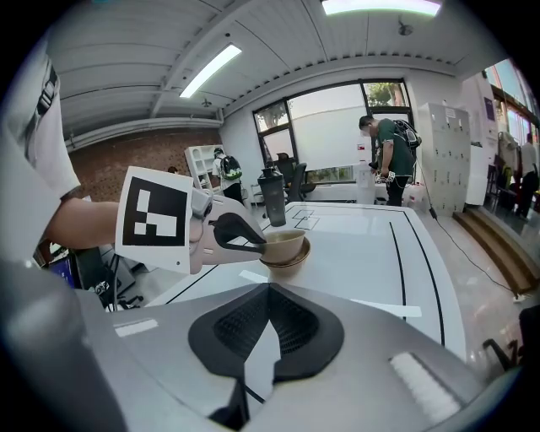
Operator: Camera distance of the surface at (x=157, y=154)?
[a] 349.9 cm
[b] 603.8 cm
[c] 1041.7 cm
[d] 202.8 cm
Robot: [d] 202.8 cm
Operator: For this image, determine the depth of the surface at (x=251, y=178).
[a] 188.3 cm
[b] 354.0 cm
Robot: [b] 354.0 cm
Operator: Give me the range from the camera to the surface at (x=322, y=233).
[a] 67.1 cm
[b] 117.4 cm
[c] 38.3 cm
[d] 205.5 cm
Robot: [c] 38.3 cm
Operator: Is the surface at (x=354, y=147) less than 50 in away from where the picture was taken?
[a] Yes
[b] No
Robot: [b] No
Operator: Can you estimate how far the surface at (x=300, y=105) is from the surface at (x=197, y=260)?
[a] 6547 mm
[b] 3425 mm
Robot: [b] 3425 mm
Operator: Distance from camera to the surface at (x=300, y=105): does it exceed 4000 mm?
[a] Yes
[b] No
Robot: [b] No
